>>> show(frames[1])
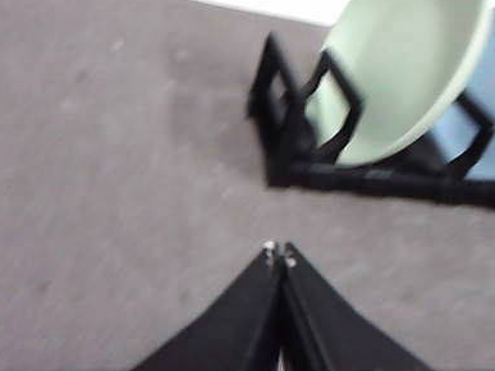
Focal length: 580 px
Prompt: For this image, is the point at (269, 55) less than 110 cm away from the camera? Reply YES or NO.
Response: YES.

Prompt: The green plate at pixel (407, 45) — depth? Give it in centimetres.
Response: The depth is 47.3 cm.

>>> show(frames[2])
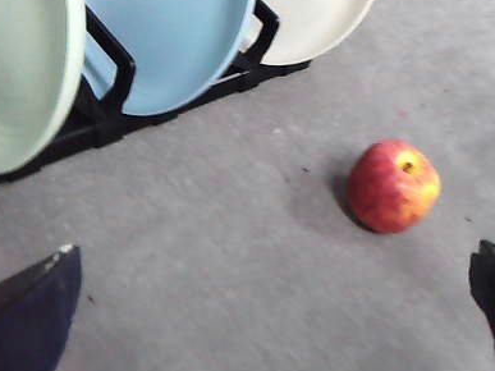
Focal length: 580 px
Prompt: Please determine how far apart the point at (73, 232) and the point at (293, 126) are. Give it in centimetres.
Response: Around 22.5 cm, point to point.

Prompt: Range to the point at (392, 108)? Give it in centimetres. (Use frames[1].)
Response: Its depth is about 45.6 cm.

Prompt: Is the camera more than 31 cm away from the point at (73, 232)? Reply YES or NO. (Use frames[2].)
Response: YES.

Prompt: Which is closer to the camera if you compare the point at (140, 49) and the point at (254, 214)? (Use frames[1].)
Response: Looks like the point at (254, 214).

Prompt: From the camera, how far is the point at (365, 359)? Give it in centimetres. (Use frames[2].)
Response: Around 42.2 cm.

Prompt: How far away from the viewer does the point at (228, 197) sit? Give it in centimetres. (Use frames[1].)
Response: Maybe 41.2 cm.

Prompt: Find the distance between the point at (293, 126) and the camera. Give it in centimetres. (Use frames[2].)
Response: The point at (293, 126) sits about 54.5 cm away.

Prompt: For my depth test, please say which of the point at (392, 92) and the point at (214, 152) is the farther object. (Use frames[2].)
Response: The point at (392, 92) is deeper.

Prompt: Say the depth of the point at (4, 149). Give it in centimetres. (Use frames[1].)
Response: Depth: 40.0 cm.

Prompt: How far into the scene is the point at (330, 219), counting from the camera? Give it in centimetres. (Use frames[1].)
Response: The depth is 41.9 cm.

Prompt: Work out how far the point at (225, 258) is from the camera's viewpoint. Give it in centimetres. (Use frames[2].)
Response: It's 43.8 cm away.

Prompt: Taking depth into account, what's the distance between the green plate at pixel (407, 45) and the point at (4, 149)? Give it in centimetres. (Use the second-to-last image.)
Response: Best guess: 31.9 cm.

